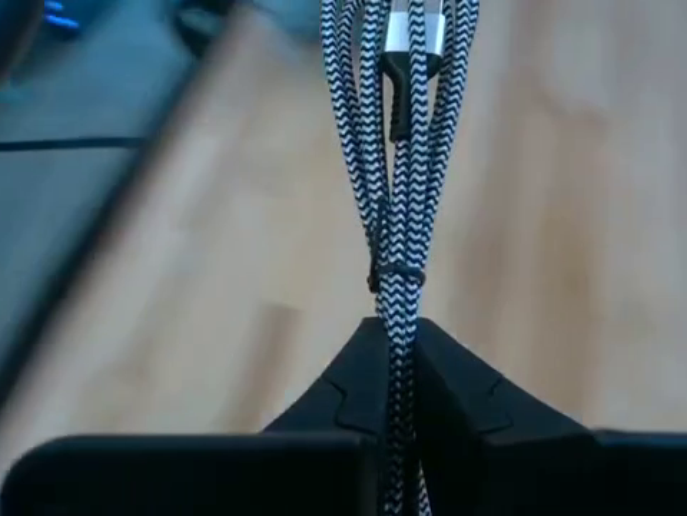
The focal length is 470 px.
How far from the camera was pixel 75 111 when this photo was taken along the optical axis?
92.51 inches

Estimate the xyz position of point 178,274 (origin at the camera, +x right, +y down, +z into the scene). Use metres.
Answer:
(-0.130, 0.013, 0.370)

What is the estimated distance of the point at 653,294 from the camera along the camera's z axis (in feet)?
0.771

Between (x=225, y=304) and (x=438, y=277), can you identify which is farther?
(x=225, y=304)

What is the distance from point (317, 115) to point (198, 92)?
0.554 ft

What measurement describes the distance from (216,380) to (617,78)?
34.1cm

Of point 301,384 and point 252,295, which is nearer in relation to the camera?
point 301,384

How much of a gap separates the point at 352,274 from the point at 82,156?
2.216 metres

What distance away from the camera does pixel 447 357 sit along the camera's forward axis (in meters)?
0.082

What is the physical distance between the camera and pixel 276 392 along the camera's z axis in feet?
0.926

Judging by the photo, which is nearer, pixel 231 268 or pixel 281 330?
pixel 281 330

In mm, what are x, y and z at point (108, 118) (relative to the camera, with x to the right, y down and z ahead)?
(-1105, -655, 2203)

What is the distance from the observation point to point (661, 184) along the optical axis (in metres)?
0.265

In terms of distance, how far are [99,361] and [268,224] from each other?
0.526 feet

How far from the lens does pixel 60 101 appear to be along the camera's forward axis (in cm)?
246.4

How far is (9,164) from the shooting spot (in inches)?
91.67

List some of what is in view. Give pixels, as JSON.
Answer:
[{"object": "USB cable", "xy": [397, 215]}]

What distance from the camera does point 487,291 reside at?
0.270m
